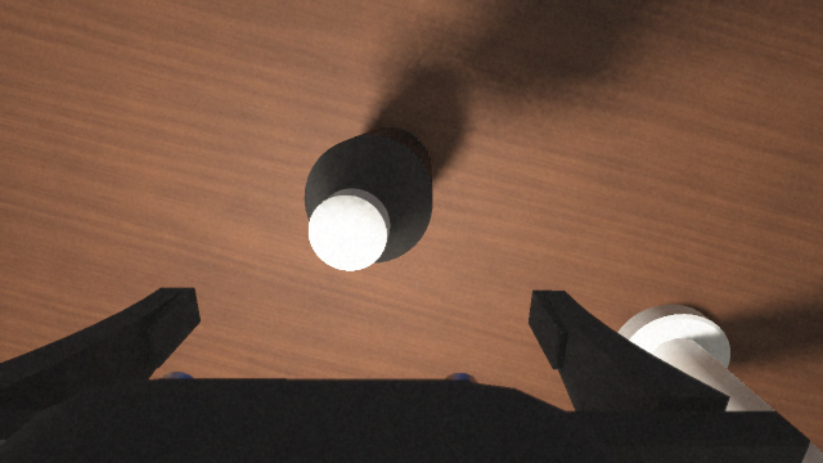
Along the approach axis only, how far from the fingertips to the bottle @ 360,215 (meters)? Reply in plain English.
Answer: The axial distance from the jaws to the bottle @ 360,215 is 0.049 m.
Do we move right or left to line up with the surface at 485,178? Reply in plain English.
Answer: To center on the surface at 485,178, the arm must translate right.
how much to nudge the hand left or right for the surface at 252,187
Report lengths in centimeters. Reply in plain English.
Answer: To be in line with the surface at 252,187, the fingertips should slide 11.4 cm to the left.
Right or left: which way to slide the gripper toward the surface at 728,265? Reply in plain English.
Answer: To line up with the surface at 728,265, the gripper must shift right.
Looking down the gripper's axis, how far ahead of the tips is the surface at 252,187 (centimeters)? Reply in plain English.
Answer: The gripper's remaining advance to be level with the surface at 252,187 is 22.8 cm.
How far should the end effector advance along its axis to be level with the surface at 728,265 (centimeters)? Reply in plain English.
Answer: The approach-axis offset between the TCP and the surface at 728,265 is 20.2 cm.
